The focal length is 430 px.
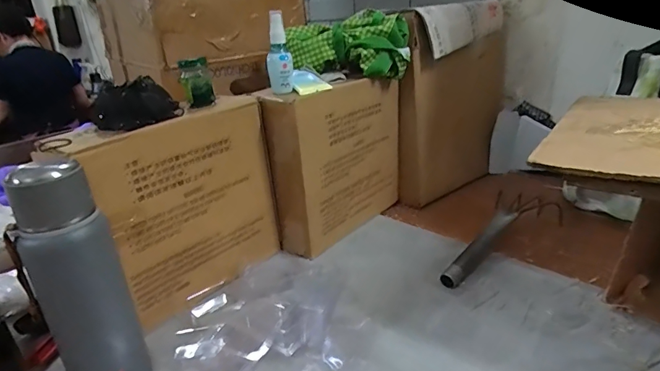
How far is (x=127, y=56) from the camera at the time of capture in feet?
3.25

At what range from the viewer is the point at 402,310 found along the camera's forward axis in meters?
0.57

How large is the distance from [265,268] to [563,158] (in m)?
0.44

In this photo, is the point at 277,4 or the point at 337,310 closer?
the point at 337,310

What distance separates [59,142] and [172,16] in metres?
0.34

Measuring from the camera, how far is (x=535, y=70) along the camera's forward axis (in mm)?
983

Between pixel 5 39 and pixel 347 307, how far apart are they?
7.321 ft

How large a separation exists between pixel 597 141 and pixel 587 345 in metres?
0.24

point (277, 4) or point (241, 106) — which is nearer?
point (241, 106)

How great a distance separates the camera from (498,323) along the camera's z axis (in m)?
0.55

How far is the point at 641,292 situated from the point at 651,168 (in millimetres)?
272

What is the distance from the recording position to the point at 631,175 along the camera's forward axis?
15.35 inches

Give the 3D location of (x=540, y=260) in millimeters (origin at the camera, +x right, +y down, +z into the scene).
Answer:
(346, 123, 710)

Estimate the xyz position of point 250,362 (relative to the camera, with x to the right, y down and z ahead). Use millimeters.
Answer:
(-93, 205, 494)

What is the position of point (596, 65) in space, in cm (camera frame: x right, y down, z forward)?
(54.3, -24.4, 88.1)

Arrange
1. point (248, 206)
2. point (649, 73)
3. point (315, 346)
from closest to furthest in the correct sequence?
point (315, 346)
point (248, 206)
point (649, 73)

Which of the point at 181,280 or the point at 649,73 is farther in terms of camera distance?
the point at 649,73

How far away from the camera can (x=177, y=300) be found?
606 mm

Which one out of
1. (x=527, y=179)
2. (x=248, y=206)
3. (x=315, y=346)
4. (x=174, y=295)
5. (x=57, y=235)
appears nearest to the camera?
(x=57, y=235)

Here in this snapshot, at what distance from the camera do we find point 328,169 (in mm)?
711

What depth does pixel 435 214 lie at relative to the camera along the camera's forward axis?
35.13 inches

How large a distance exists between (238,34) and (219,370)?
24.05 inches

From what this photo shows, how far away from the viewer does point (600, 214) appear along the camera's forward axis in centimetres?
82.6
